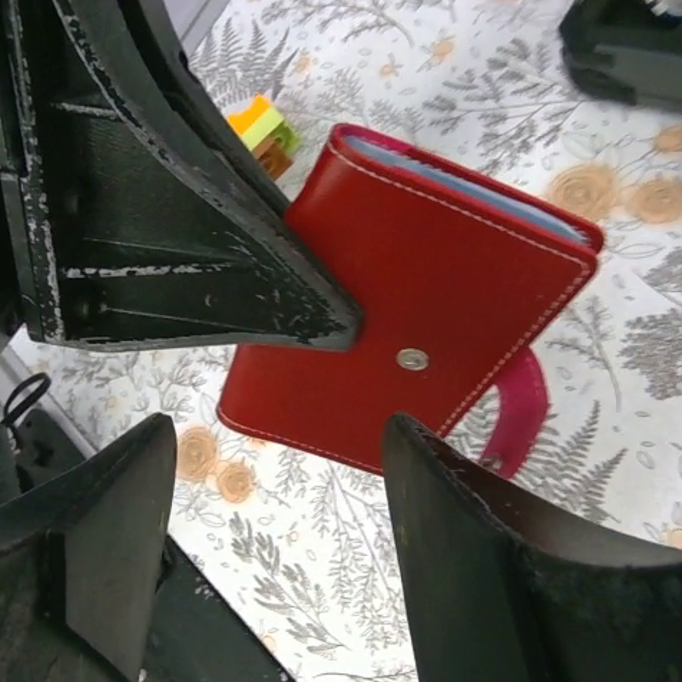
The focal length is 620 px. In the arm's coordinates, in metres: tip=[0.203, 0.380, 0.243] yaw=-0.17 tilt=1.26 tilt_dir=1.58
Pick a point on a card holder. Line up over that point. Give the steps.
Card holder: pixel (463, 261)
Spot straight below the gripper: (487, 508)
Error right in the picture ≈ 0.045 m (measured parallel to the ground, though from here the point appears left of the landing spot)
Error up in the picture ≈ 0.041 m
Picture right, in the arm's axes = (cos(yaw), sin(yaw)) = (cos(-0.17), sin(-0.17)) = (0.986, -0.169)
Picture up, in the arm's axes = (-sin(yaw), cos(yaw)) = (0.169, 0.986)
Move = error right × picture right + error up × picture up = 0.045 × (0.986, -0.169) + 0.041 × (0.169, 0.986) = (0.051, 0.033) m
New position = tip + move = (0.203, 0.380) + (0.051, 0.033) = (0.254, 0.413) m
Distance to move = √(0.051² + 0.033²) = 0.061 m
Lined up already (within 0.02 m)? 0.061 ≥ 0.02, so no
